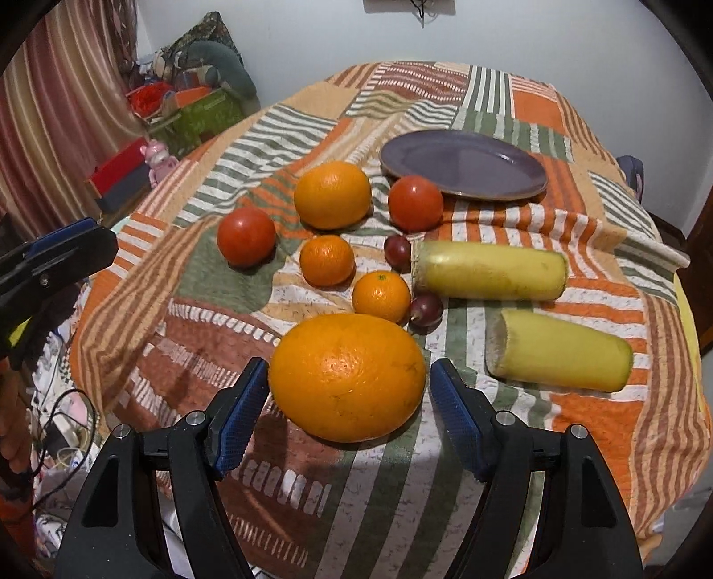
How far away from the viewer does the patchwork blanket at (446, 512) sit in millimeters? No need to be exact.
about 83 millimeters
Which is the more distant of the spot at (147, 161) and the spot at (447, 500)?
the spot at (147, 161)
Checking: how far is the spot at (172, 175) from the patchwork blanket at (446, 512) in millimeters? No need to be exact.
about 488 millimeters
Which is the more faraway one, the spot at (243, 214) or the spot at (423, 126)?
the spot at (423, 126)
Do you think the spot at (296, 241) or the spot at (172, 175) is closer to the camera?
the spot at (296, 241)
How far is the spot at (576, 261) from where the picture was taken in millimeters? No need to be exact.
about 174 millimeters
